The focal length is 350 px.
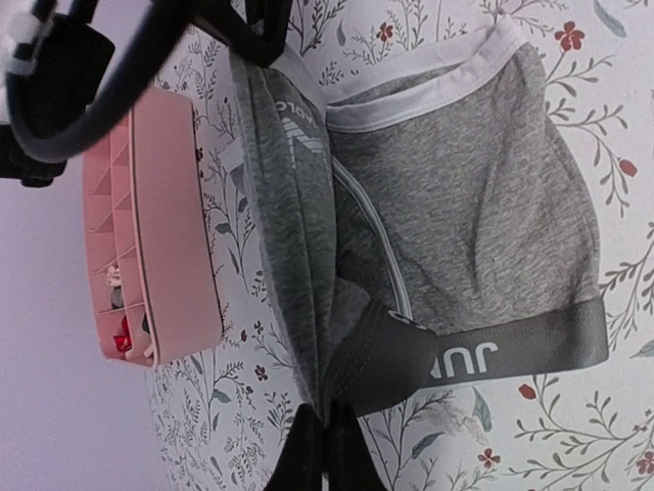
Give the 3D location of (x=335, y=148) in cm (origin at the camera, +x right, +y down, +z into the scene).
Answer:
(0.8, -6.3, 23.3)

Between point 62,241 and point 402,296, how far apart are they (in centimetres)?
49.0

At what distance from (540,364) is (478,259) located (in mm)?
68

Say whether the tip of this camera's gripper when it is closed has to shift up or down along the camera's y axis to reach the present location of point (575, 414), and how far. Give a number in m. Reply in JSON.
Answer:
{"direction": "down", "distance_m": 0.045}

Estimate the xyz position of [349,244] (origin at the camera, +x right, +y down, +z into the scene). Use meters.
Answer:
(0.017, 0.003, 0.232)

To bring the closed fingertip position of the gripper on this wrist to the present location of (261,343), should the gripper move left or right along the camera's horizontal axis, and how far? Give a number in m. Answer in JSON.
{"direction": "left", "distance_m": 0.057}

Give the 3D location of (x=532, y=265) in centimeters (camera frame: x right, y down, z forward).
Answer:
(11.0, 1.3, 16.1)

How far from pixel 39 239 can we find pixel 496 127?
0.562 m

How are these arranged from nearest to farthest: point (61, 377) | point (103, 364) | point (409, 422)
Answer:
point (409, 422) → point (61, 377) → point (103, 364)

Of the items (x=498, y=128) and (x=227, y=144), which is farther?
(x=227, y=144)

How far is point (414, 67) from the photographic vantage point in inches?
7.78

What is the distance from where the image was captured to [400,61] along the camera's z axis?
8.00 inches

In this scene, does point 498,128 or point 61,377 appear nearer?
point 498,128

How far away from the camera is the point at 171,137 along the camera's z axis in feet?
1.085

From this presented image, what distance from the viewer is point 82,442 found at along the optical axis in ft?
1.346

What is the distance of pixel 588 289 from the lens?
131mm

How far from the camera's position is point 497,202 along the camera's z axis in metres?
0.161

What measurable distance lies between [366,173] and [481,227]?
86 millimetres

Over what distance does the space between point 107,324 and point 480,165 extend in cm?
49.1

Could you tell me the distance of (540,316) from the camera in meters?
0.159

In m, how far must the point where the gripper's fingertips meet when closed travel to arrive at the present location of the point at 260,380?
0.235

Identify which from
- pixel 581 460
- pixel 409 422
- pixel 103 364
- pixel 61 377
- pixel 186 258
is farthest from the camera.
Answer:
pixel 103 364

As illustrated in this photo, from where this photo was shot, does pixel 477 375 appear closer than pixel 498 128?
No

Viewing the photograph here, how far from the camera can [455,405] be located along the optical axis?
19.1 centimetres

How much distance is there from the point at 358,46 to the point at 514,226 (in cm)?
16.4

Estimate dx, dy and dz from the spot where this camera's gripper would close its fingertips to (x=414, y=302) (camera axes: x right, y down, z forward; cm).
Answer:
(5.6, -1.4, 11.6)

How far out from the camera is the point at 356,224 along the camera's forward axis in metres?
0.230
